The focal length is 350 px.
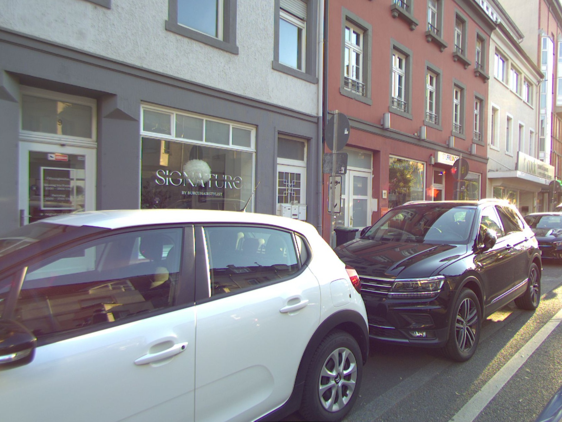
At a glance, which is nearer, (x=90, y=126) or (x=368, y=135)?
(x=90, y=126)

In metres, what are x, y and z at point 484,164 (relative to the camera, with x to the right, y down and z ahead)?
(9.62, -2.13, 16.01)

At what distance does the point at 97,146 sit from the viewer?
5872 millimetres

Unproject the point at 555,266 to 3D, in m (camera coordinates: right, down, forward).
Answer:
(7.29, 1.42, 8.92)

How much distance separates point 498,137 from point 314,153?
14053 mm

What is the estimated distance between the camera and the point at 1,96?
4.71 meters

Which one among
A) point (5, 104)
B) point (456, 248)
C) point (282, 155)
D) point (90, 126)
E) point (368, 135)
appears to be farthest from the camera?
point (368, 135)

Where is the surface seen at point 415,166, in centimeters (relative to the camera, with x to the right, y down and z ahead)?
(500, -159, 1268)

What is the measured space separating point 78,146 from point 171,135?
142cm

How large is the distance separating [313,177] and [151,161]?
18.7 feet

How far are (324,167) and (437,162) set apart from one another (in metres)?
9.30

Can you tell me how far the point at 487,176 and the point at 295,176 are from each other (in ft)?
40.6

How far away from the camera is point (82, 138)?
5.75m

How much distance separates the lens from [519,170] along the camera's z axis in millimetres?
15574

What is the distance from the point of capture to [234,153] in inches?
339

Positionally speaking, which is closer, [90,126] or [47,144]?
[47,144]

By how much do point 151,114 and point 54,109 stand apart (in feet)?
4.57

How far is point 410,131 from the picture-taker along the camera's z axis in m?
11.5

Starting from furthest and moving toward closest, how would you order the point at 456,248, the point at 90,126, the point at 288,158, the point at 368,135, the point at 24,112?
the point at 368,135, the point at 288,158, the point at 90,126, the point at 24,112, the point at 456,248

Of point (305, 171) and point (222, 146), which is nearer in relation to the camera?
point (222, 146)

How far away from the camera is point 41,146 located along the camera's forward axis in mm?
5418

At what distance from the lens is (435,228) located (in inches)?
215

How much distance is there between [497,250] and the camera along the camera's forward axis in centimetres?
404
